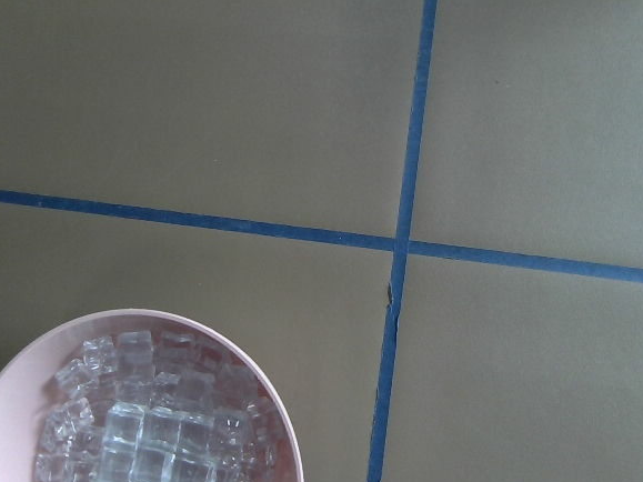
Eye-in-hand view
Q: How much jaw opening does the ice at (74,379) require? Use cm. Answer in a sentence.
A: The ice at (74,379) is approximately 2.2 centimeters in width.
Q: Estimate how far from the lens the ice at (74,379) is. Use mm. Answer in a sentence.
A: The z-distance from the camera to the ice at (74,379) is 343 millimeters.
